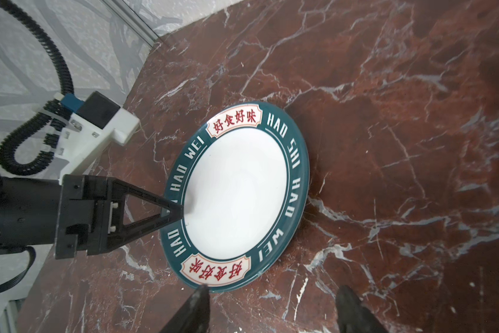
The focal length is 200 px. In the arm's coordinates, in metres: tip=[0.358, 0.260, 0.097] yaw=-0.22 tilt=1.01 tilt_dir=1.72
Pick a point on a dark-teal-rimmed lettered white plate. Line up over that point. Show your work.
Dark-teal-rimmed lettered white plate: at (240, 197)
Where the gripper would land: (321, 288)
Gap right in the picture ≈ -0.080 m
Gap up in the picture ≈ 0.084 m
Picture right, in the arm's axes = (cos(yaw), sin(yaw)) = (cos(-0.22), sin(-0.22)) = (0.976, -0.218)
Picture up, in the arm's axes = (-sin(yaw), cos(yaw)) = (0.218, 0.976)
Move = gap right × picture right + gap up × picture up = -0.080 × (0.976, -0.218) + 0.084 × (0.218, 0.976) = (-0.060, 0.099) m
New position = tip + move = (0.358, 0.260) + (-0.060, 0.099) = (0.298, 0.359) m
Length of the move = √((-0.060)² + 0.099²) = 0.116 m
Lined up before the move (within 0.02 m)? 0.116 ≥ 0.02, so no
